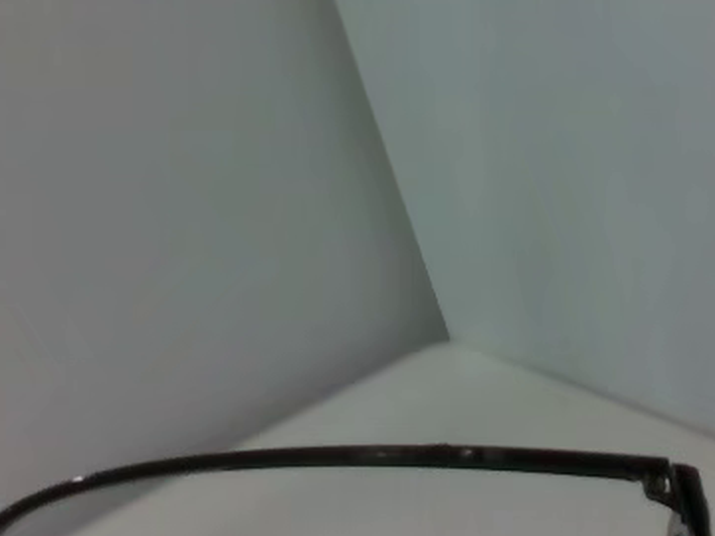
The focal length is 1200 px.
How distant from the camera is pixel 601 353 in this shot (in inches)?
29.68

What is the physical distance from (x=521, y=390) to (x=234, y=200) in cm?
24.0

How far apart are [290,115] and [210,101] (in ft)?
0.203

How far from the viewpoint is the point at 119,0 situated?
2.590 feet

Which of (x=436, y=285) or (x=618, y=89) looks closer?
(x=618, y=89)

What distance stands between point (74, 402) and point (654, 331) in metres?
0.380

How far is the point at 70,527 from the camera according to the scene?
81.4 cm

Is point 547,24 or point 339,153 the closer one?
point 547,24

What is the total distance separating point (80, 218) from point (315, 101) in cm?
19.2

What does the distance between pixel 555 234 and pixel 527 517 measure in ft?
0.595

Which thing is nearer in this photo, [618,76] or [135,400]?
[618,76]

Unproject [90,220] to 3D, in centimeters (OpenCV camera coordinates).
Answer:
(-17.5, -3.1, 79.6)

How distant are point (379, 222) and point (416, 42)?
16.9 cm

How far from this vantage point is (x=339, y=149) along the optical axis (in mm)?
886

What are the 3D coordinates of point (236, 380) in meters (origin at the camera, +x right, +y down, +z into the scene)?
(-0.086, 0.081, 0.865)

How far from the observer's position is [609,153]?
658mm

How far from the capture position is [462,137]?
31.02 inches

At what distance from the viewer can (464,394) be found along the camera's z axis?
0.825 meters

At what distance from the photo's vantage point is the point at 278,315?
87.5cm

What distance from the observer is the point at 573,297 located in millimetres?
755

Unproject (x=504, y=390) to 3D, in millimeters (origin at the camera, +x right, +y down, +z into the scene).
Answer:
(99, 83, 809)
